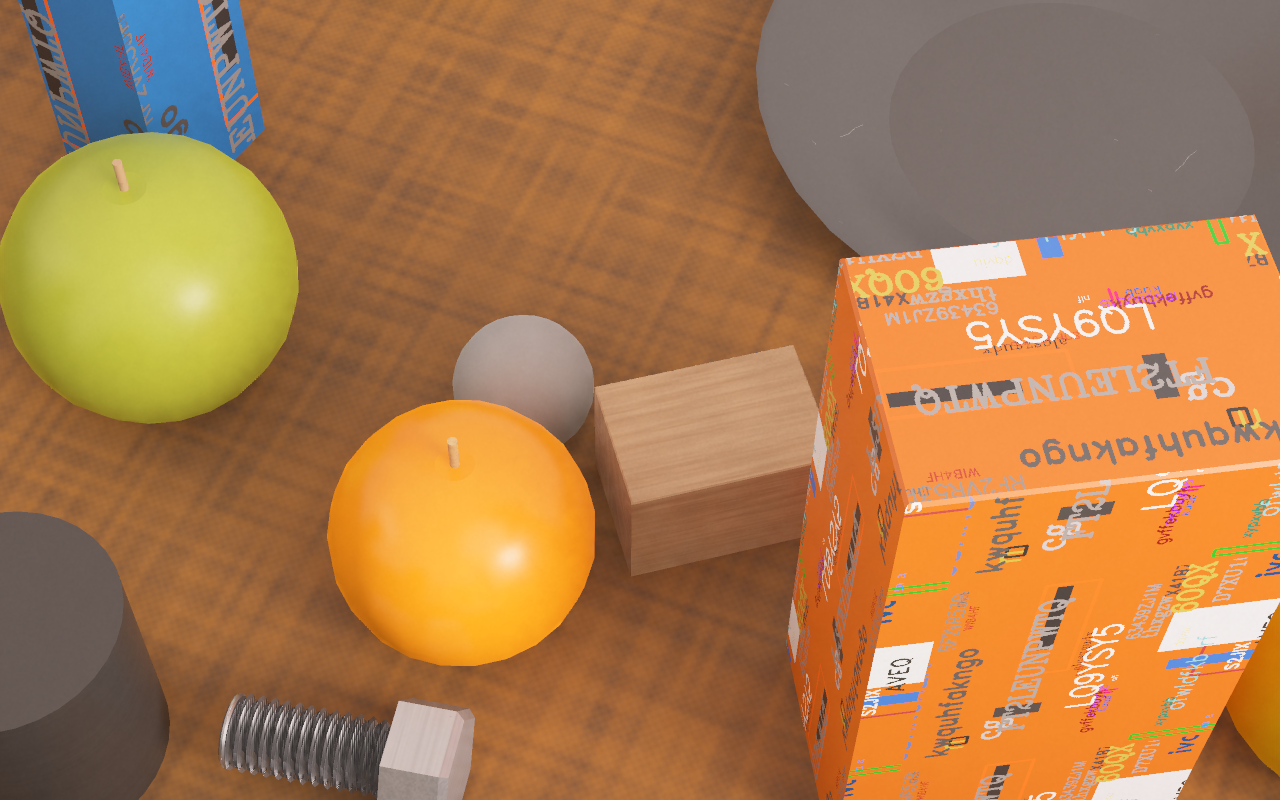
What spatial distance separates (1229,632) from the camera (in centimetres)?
44.8

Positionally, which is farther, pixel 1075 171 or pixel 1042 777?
pixel 1075 171

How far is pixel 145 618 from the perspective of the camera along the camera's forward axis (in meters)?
0.557

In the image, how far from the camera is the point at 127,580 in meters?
0.564

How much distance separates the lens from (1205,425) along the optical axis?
397 mm

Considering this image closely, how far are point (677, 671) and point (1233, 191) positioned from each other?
0.243 m

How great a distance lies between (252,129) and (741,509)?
0.215 metres

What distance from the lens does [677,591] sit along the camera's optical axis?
1.849 ft

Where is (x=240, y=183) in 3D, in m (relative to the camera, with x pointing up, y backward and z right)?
(0.059, -0.563, -0.109)

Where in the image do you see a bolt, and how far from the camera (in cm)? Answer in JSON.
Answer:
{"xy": [353, 747], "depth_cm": 51.1}

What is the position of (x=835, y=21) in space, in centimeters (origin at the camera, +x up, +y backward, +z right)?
(12.4, -67.1, 6.4)

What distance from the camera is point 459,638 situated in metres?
0.512

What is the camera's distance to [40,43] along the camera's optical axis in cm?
60.0

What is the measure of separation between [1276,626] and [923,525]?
146 millimetres

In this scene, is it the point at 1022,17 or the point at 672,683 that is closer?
the point at 672,683

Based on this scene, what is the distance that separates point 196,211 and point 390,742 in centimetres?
15.2

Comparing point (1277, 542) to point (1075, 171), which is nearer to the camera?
point (1277, 542)

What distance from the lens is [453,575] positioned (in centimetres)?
50.3
